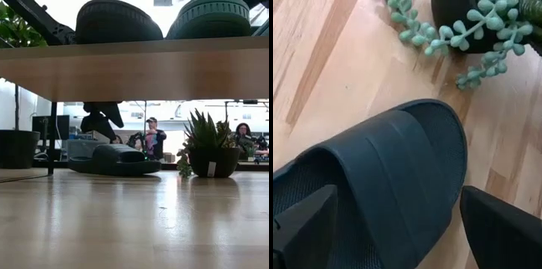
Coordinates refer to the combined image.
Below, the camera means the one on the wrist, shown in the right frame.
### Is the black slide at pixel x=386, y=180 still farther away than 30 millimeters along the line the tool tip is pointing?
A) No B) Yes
B

